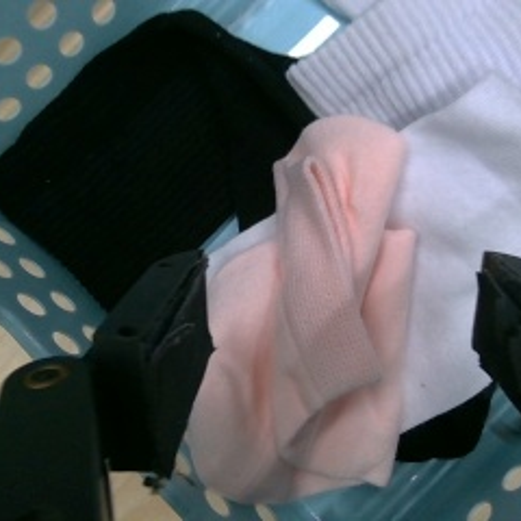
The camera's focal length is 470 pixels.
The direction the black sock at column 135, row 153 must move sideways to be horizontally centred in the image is right.
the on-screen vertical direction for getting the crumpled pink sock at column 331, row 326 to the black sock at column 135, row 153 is up
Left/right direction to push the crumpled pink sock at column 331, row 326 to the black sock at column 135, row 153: left.
